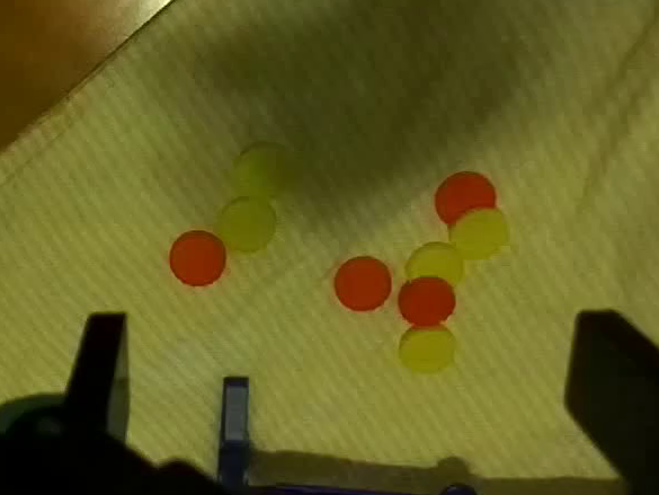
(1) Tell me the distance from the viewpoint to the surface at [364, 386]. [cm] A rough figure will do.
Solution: 50 cm.
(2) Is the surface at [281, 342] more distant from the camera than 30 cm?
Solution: Yes.
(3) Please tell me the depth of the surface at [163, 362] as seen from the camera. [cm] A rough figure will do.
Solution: 48 cm.
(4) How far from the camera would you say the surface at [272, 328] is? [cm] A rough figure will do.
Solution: 48 cm.
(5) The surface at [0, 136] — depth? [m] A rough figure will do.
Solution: 0.33 m.
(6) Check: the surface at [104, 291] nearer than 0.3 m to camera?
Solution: No.
